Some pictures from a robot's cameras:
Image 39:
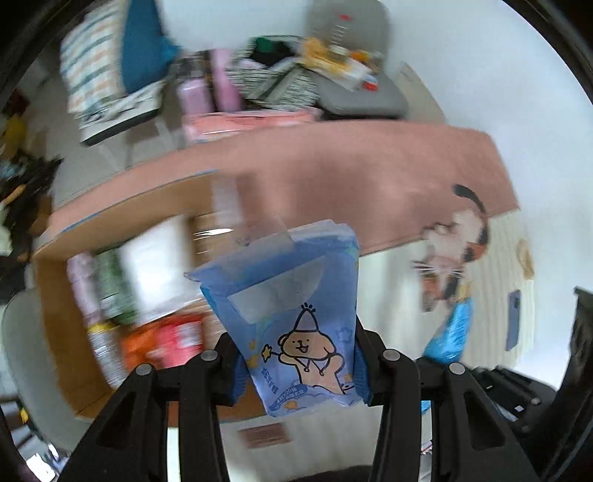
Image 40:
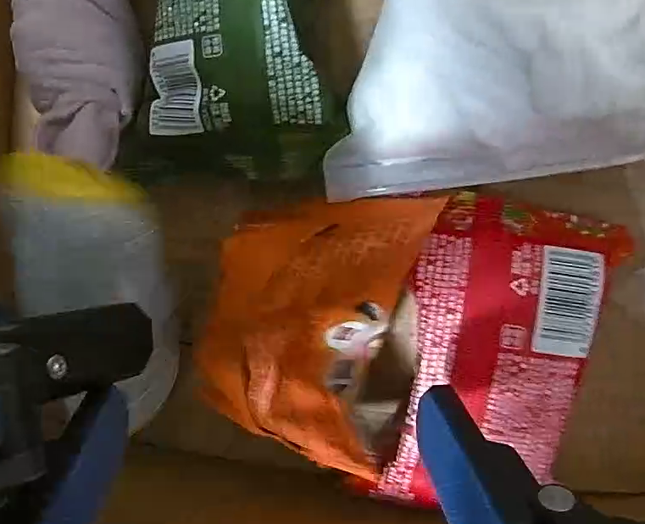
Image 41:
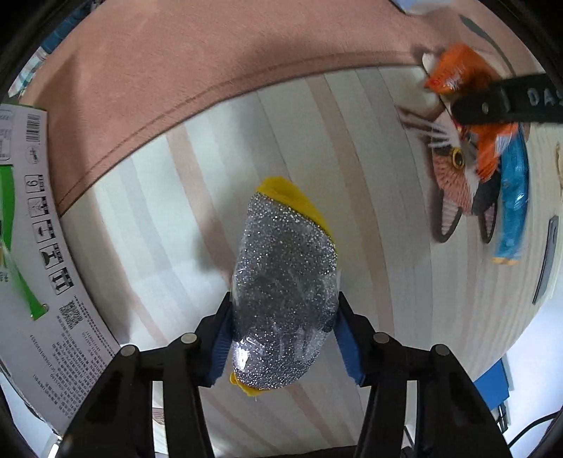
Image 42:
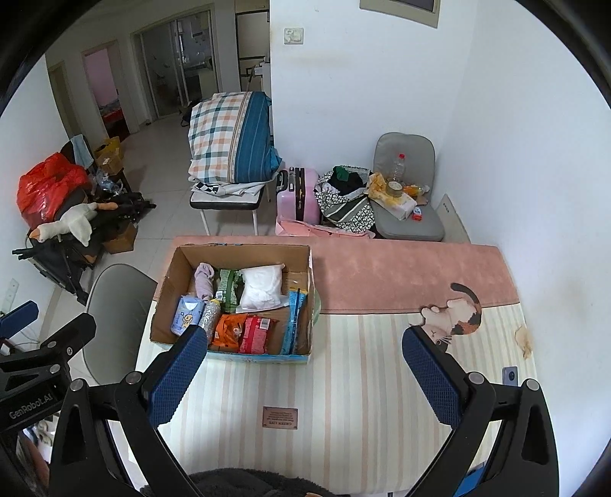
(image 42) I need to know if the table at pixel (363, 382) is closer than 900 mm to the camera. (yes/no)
Yes
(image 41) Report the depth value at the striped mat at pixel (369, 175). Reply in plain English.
The depth of the striped mat at pixel (369, 175) is 108 mm.
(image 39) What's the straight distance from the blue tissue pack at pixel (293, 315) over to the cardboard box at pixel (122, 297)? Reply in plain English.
A straight line from the blue tissue pack at pixel (293, 315) to the cardboard box at pixel (122, 297) would be 272 mm long.
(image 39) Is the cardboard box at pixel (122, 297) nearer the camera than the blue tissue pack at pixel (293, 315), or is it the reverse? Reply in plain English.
Looking at the cardboard box at pixel (122, 297) and the blue tissue pack at pixel (293, 315), what sits nearer the lens is the blue tissue pack.
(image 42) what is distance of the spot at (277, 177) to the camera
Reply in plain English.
The spot at (277, 177) has a depth from the camera of 1286 mm.
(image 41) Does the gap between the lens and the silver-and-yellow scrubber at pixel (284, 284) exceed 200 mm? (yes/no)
No
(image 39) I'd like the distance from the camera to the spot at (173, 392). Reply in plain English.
Looking through the camera, the spot at (173, 392) is about 64 mm away.
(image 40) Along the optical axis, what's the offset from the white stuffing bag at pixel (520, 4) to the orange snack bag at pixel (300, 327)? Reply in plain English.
How much farther the orange snack bag at pixel (300, 327) is than the white stuffing bag at pixel (520, 4) from the camera: 33 mm.
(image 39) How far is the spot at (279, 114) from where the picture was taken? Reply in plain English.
The spot at (279, 114) is at a depth of 756 mm.
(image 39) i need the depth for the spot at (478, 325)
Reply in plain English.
The camera sees the spot at (478, 325) at a depth of 342 mm.
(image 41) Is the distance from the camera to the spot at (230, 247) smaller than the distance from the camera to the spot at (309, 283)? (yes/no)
No
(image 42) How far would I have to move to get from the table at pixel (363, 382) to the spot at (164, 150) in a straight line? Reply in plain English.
Measured in 3D, the distance from the table at pixel (363, 382) to the spot at (164, 150) is 3205 mm.
